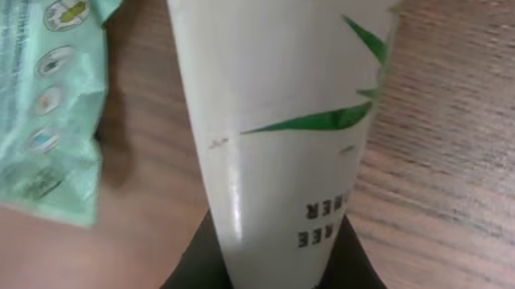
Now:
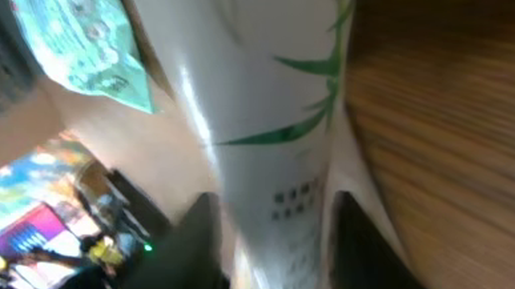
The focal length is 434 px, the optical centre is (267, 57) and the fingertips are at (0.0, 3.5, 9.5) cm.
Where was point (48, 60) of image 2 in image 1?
out of view
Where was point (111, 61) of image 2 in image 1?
[41, 151]
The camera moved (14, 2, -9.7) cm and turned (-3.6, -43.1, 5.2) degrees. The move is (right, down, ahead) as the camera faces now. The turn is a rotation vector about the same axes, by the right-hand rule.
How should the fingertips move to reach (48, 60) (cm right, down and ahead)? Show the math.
Match in image 1: out of view, so can't triangulate
Depth by eye: about 24.4 cm
Right of the camera = (x - centre x) * depth / focal length = (48 - 267) * 24.4 / 434 = -12.3 cm
Down from the camera = (y - centre y) * depth / focal length = (60 - 57) * 24.4 / 434 = 0.2 cm
From the fingertips = (right, down, depth) - fingertips = (-12.3, 0.2, 24.4) - (0.0, 3.5, 9.5) = (-12.3, -3.3, 14.9) cm
Would closing now pinch that exact spot? no
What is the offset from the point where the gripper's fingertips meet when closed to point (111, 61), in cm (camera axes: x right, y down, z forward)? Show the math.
Match in image 1: (41, 151)
Lens distortion: small
Corrected for the turn = (41, 151) rotated by (3.6, 43.1, -5.2) degrees = (396, 119)
Disparity in x = 396 - 111 = 285 px
Pixels from centre = 396 - 267 = 129 px
Depth = (focal length * move right - pixels from centre * move ahead) / disparity = (434 * 14 - 129 * (-9.7)) / 285 = (6076 - (-1251.3)) / 285 = 7327.3 / 285 = 25.7 cm
Right of the camera = (x - centre x) * depth / focal length = (111 - 267) * 25.7 / 434 = -9.2 cm
Down from the camera = (y - centre y) * depth / focal length = (61 - 57) * 25.7 / 434 = 0.2 cm
From the fingertips = (right, down, depth) - fingertips = (-9.2, 0.2, 25.7) - (0.0, 3.5, 9.5) = (-9.2, -3.3, 16.2) cm
Would closing now pinch that exact spot? no
